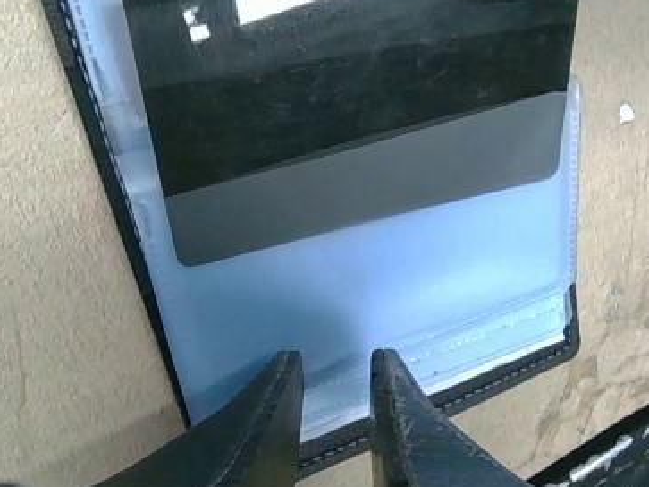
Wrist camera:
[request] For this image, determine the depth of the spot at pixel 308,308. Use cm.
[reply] 15.0 cm
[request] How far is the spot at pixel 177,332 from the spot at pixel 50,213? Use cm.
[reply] 3.3 cm
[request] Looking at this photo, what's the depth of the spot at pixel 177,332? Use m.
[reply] 0.143 m
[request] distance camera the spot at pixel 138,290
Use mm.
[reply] 141 mm
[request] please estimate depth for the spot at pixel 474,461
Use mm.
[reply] 85 mm
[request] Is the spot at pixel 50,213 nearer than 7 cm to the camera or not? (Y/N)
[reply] N
